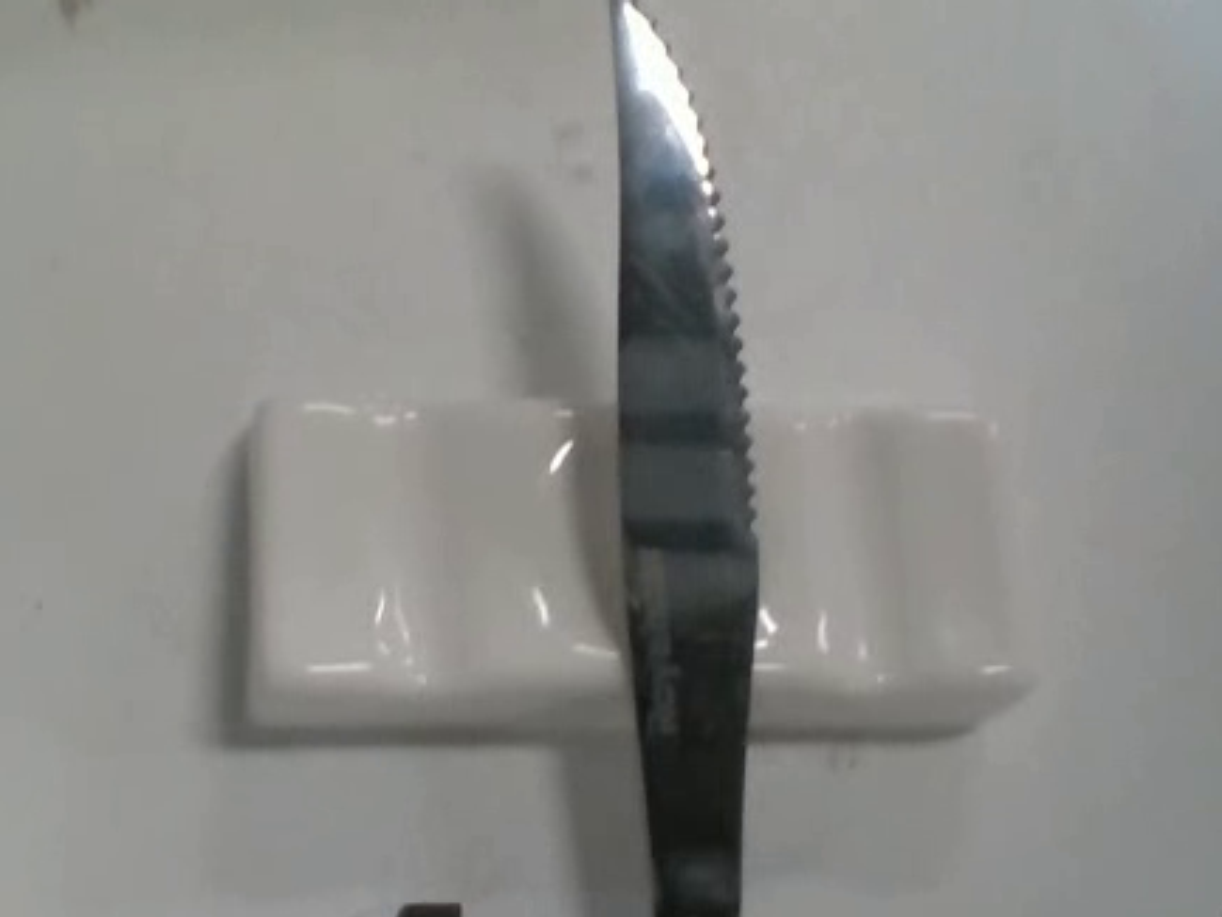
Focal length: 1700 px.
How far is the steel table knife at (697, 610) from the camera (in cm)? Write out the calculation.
Real span ~ 1.6 cm
Endpoints: (626, 615), (753, 607)
Apparent span = sqrt((753 - 626)**2 + (615 - 607)**2) = 127 px
Depth = focal length * real span / apparent span = 1700 * 1.6 / 127 = 21.4 cm
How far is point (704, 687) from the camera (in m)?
0.214
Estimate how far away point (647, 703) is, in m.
0.215
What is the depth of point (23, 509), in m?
0.229
